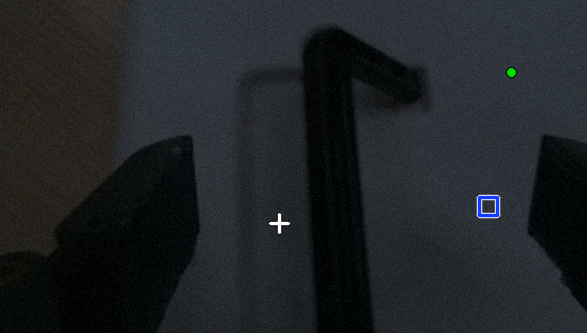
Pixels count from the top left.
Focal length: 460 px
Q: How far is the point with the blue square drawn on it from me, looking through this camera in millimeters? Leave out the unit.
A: 157
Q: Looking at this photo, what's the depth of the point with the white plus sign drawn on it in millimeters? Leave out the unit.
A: 152
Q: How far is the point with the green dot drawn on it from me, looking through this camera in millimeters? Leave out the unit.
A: 169
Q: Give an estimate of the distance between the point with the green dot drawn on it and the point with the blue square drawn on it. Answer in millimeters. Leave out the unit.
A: 54
